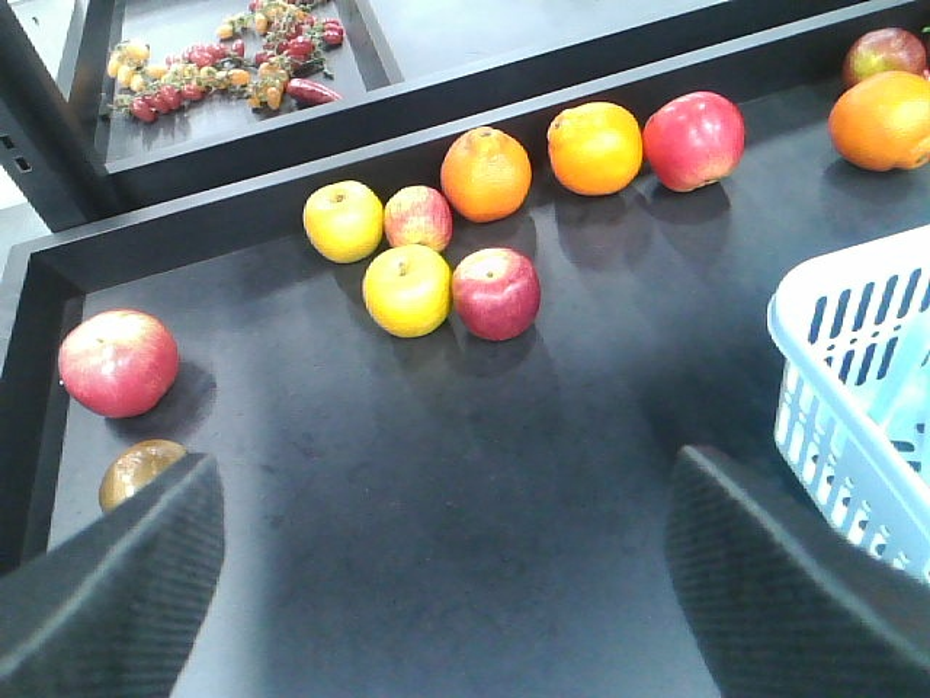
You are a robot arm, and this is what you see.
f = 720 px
(1) gripper pushed 70 cm where it points... still short of the basket @ 850,309? Return a boolean.
Solution: false
(2) Where does the basket @ 850,309 sit, left or right, with respect to the gripper? Tell me briefly.
Solution: Looks like right.
